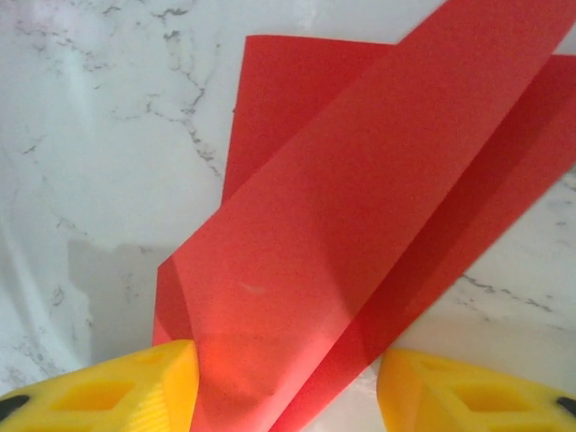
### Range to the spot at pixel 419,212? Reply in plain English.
The depth is 7.7 cm.

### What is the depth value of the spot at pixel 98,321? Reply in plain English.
Maybe 15.9 cm.

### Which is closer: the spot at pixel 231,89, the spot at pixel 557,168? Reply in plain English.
That's the spot at pixel 557,168.

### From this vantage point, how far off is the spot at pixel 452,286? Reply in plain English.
8.1 cm or so.

